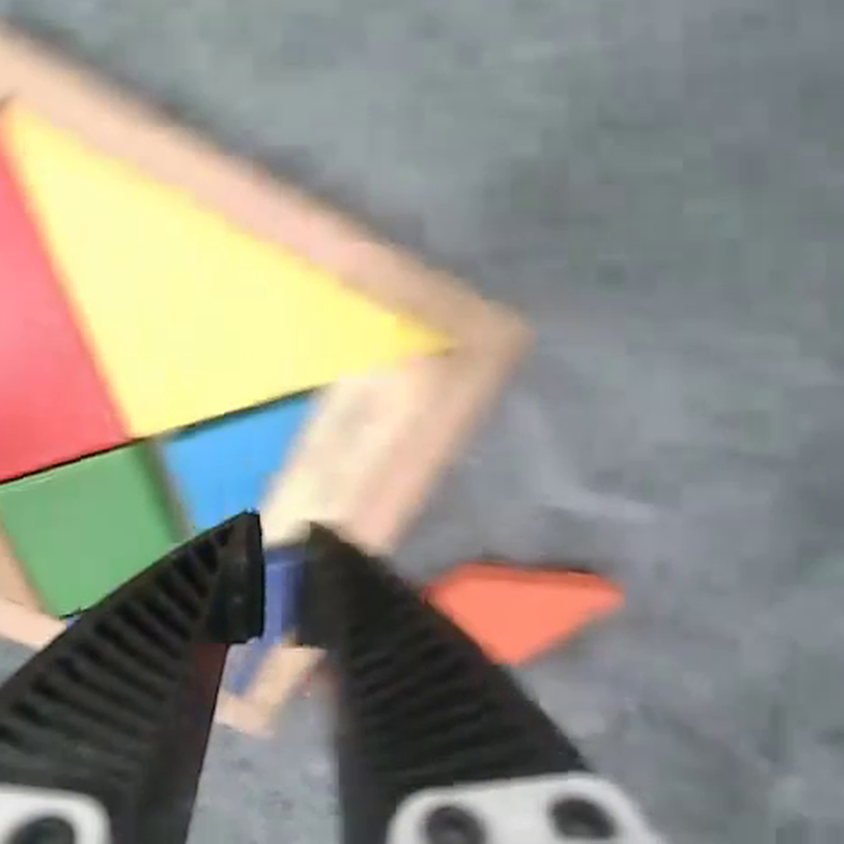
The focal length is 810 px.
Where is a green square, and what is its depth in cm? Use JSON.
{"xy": [85, 522], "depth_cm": 18.2}
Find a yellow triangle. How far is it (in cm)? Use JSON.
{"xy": [208, 323], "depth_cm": 16.7}
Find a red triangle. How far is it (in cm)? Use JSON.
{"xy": [518, 611], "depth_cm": 19.2}
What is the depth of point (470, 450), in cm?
18.5
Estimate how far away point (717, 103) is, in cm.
15.8
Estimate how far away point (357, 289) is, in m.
0.164
